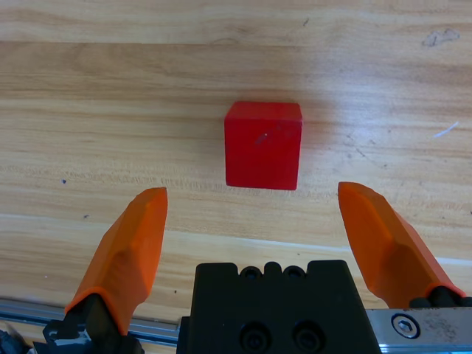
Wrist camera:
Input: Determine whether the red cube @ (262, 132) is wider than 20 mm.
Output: Yes
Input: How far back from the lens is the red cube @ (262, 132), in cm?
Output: 14.8
